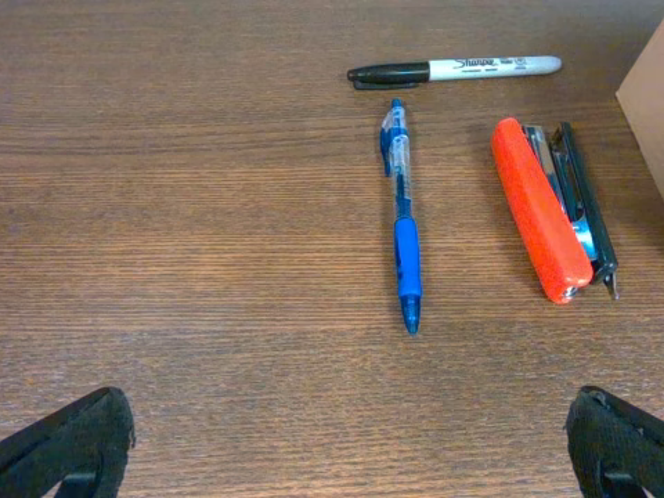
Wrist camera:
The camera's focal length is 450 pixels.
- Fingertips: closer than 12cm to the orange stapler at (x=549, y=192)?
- no
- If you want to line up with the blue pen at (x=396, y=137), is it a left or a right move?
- right
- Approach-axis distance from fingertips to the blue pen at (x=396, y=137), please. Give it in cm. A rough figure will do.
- 18cm
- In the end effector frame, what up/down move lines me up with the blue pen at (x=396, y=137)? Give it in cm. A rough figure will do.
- 2cm up
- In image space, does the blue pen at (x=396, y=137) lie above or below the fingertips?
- above
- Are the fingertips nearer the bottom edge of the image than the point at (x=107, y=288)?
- yes
